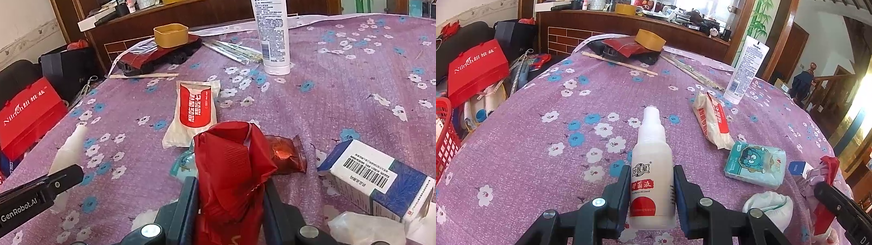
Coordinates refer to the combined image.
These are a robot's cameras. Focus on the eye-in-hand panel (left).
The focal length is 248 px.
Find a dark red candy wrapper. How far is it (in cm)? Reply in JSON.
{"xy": [285, 154], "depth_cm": 21.2}
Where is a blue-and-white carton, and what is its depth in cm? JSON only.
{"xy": [376, 184], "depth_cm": 14.1}
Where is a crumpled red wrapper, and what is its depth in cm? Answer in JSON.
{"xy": [231, 184], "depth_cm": 10.4}
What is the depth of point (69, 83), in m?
1.095
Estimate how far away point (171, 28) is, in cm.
51.6
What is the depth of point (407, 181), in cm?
12.8
